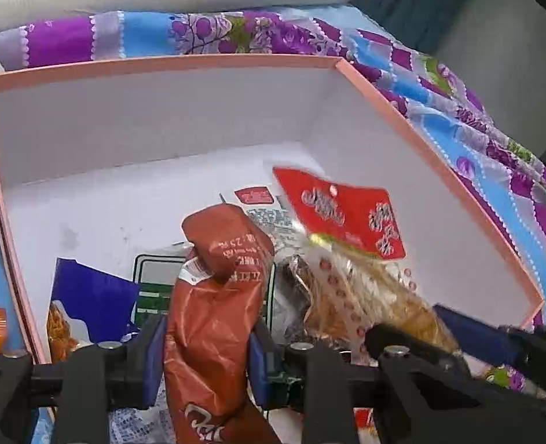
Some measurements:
farther from viewpoint the spot at pixel (13, 4) vs the spot at pixel (90, 77) - The spot at pixel (13, 4).
the spot at pixel (282, 35) or the spot at pixel (51, 77) farther away - The spot at pixel (282, 35).
the spot at pixel (491, 100) depth (from camera) - 82.1 in.
direct distance the spot at pixel (51, 77)–the spot at pixel (13, 4) - 9.2 in.
the spot at pixel (106, 162) z distance from camera - 14.3 in.
depth to the spot at pixel (96, 422) - 2.6 in.
